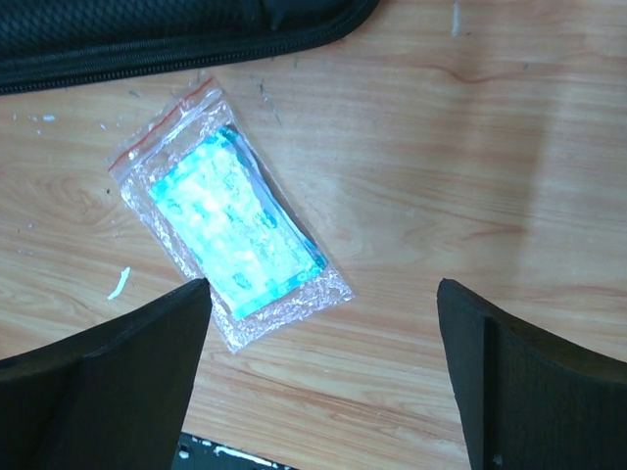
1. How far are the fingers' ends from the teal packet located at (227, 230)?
roughly 9.4 centimeters
